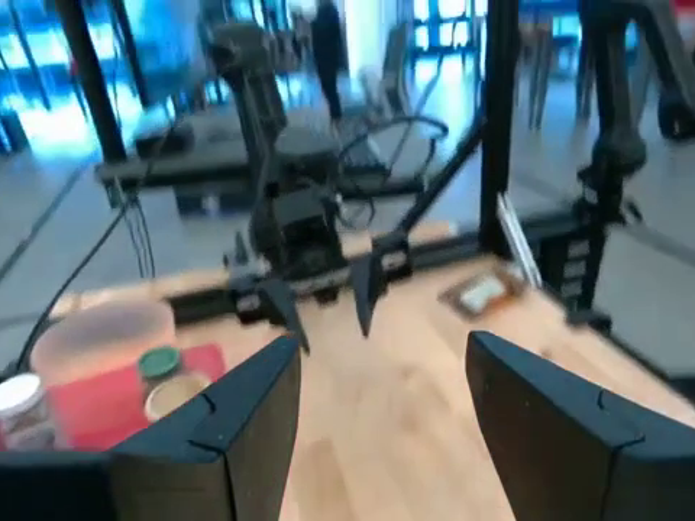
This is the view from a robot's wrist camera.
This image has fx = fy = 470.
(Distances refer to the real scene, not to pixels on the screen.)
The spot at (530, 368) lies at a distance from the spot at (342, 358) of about 21 in.
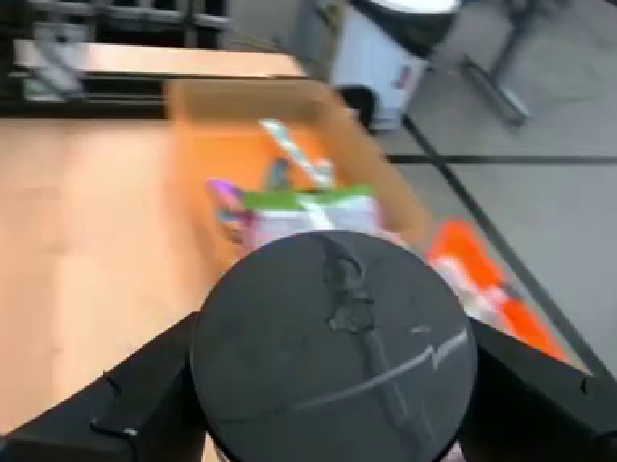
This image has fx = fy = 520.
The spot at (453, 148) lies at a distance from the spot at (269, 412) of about 96 in.
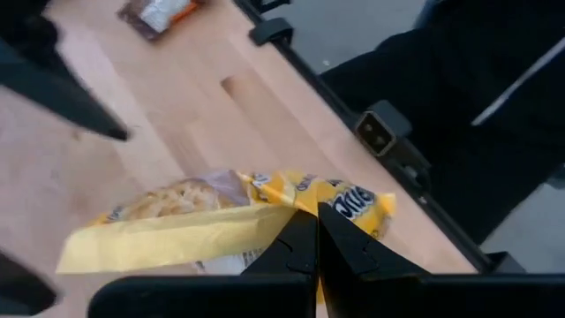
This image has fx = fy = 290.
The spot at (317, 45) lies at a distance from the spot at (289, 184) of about 58 in.
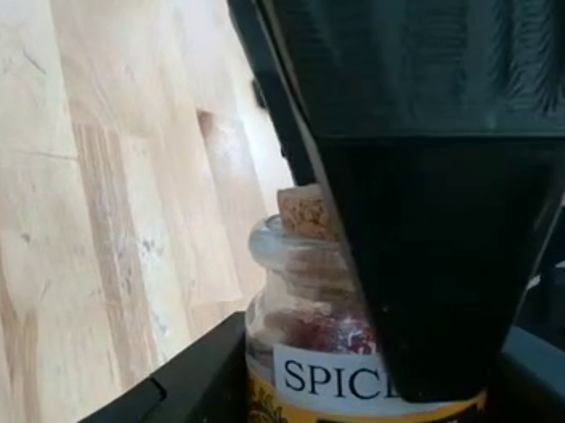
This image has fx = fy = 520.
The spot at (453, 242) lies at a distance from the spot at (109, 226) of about 9 in.
